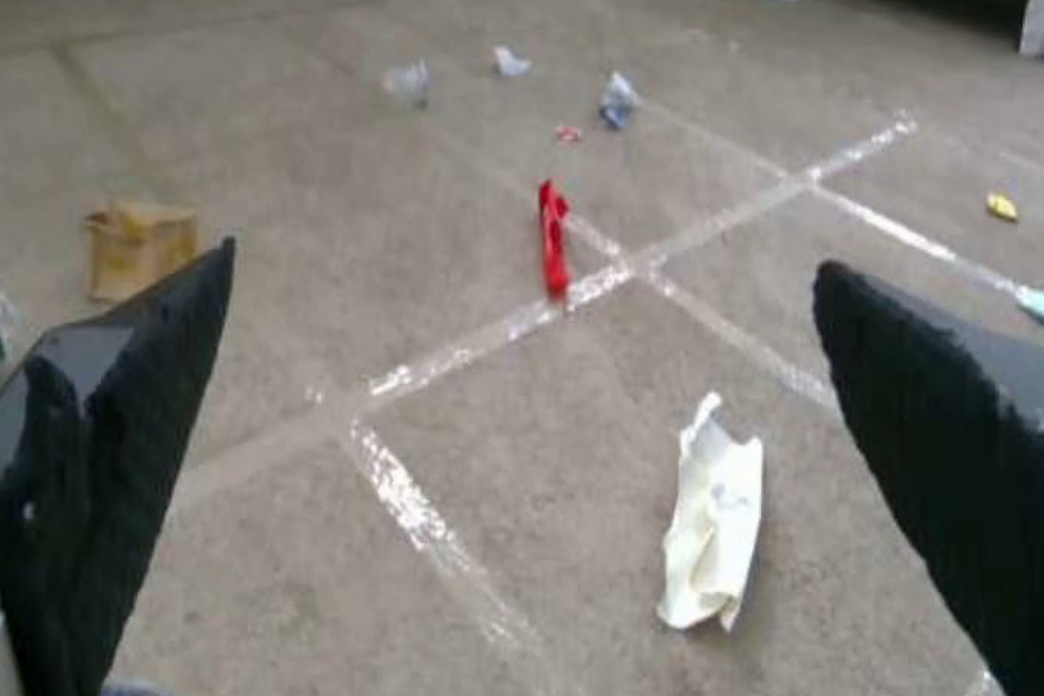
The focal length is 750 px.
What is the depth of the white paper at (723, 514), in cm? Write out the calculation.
Physical span ~ 8.5 cm
Endpoints: (676, 507), (759, 520)
Span in pixels = sqrt((759 - 676)**2 + (520 - 507)**2) = 84 px
Depth = focal length * physical span / span in pixels = 750 * 8.5 / 84 = 75.9 cm
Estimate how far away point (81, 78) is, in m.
1.569
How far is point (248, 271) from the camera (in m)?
1.089
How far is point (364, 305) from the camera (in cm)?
105.0
